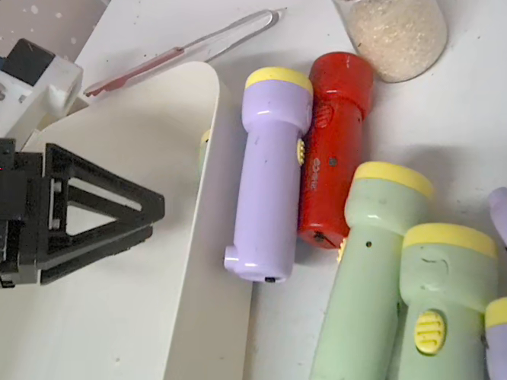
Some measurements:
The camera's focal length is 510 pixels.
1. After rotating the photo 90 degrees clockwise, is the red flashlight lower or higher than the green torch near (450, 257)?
Higher.
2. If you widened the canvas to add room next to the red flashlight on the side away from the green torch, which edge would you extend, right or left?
Left.
